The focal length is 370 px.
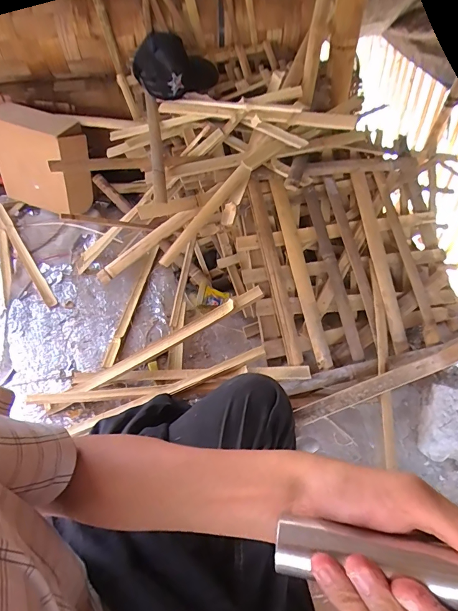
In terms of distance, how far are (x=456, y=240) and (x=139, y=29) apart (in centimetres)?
173.7

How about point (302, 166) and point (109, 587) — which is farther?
point (302, 166)

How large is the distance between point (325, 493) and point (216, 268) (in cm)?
81.1

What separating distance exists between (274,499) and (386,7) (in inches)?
86.55

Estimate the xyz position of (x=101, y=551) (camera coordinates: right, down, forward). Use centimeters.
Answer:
(-15.4, 29.7, 44.2)

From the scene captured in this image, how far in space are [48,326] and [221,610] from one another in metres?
0.705

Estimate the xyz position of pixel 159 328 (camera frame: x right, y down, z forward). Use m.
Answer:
(-0.173, 0.057, 0.914)

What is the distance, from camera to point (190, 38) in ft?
3.729

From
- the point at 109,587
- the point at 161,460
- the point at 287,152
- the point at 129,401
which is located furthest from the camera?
the point at 287,152

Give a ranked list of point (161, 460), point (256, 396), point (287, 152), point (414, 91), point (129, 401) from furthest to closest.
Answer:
point (414, 91), point (287, 152), point (129, 401), point (256, 396), point (161, 460)

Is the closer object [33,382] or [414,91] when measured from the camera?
[33,382]

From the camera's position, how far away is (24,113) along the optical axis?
102.5cm

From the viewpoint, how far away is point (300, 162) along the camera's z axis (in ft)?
2.802

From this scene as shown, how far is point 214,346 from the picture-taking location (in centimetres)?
88.6

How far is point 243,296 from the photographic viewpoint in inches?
32.98

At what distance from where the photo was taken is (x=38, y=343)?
867 mm

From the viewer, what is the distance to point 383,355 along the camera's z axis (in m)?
0.784

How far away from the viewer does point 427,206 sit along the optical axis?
957 millimetres

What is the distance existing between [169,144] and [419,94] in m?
1.718

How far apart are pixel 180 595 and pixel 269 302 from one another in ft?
1.818

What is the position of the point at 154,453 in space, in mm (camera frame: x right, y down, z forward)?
(-67, 133, 329)

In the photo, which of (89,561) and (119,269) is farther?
(119,269)

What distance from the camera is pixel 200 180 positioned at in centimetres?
91.9
